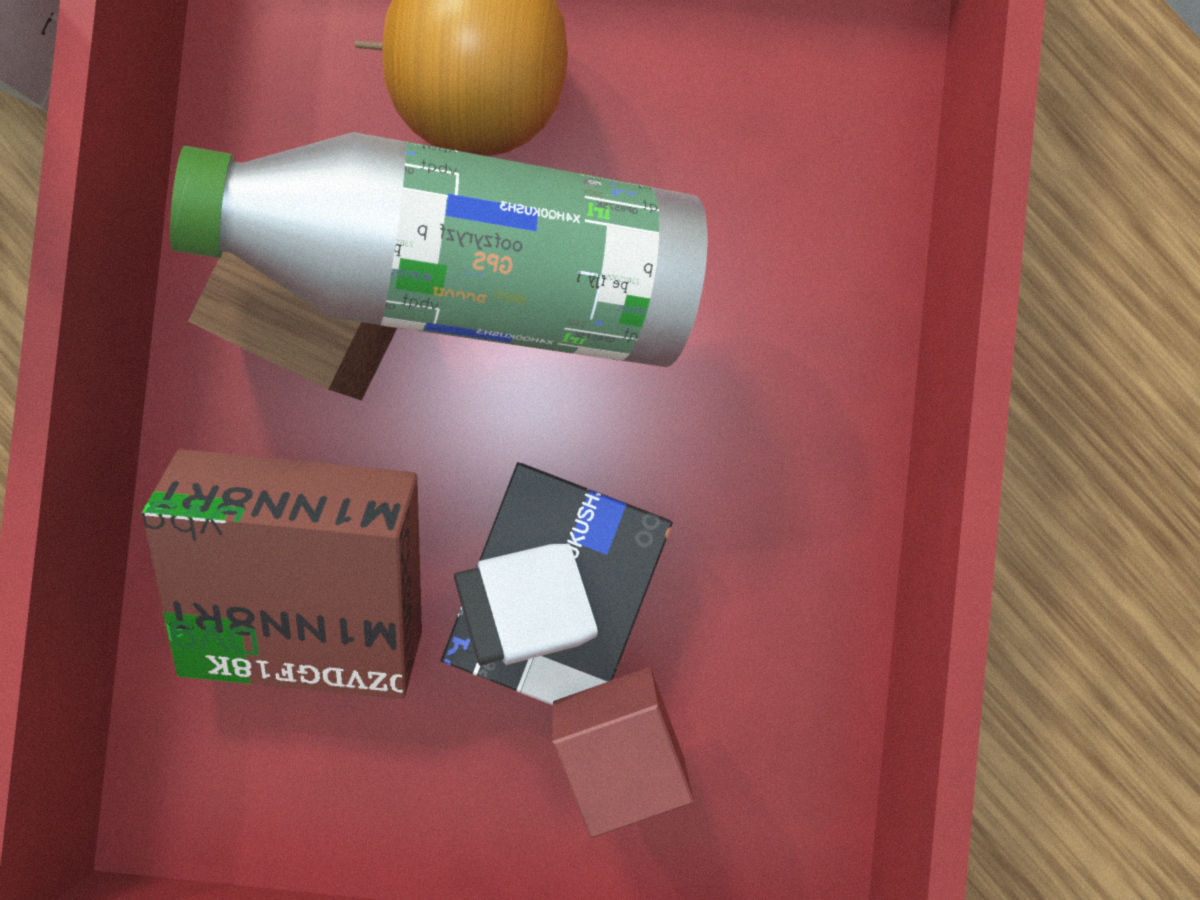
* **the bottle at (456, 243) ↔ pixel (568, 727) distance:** 152 mm
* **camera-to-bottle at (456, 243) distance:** 339 mm
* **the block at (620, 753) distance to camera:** 371 mm
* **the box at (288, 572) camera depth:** 378 mm
